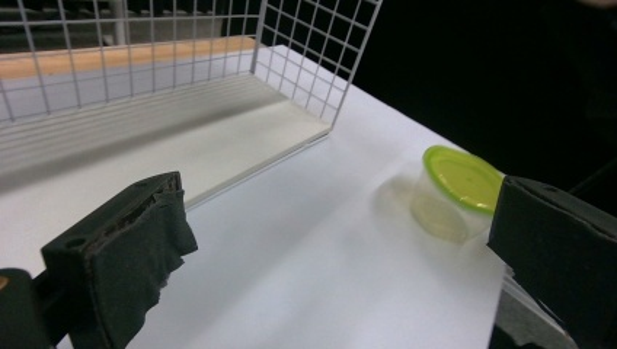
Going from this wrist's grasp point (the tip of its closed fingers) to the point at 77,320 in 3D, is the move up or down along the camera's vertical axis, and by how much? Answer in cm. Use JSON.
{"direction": "down", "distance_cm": 2.0}

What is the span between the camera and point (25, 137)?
256 mm

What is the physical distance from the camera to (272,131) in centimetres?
36.6

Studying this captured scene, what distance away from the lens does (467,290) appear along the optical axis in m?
0.289

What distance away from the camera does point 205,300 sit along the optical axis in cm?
21.5

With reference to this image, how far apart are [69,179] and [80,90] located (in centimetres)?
14.3

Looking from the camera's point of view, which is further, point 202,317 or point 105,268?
point 202,317

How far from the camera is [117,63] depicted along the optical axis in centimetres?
39.4

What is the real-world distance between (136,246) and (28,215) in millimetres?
205

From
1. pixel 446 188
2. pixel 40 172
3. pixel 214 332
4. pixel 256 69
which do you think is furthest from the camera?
pixel 256 69

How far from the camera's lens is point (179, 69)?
423mm

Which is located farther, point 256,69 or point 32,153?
point 256,69

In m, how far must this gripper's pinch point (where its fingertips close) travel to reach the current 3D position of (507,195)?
0.053

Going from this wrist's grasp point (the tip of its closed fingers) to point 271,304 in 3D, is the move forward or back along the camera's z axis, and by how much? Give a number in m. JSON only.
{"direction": "forward", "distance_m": 0.113}

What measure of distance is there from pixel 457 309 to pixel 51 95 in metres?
0.433

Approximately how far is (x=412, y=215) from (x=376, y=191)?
48mm

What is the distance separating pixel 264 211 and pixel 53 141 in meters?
0.185

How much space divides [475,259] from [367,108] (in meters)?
0.291

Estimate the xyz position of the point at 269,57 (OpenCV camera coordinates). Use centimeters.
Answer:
(-6.7, -20.2, 54.3)

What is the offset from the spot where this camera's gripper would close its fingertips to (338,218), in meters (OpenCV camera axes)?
(0.020, 0.036, 0.197)

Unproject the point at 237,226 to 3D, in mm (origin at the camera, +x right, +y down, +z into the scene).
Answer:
(-60, 44, 270)

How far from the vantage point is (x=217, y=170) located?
293 mm

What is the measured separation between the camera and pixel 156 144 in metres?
0.294

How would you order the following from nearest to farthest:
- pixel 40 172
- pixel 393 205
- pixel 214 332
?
pixel 214 332
pixel 40 172
pixel 393 205

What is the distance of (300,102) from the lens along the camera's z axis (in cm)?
45.7

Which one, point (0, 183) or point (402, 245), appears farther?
point (402, 245)

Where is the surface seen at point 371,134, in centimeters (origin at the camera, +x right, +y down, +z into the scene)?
(9.1, -5.8, 45.9)
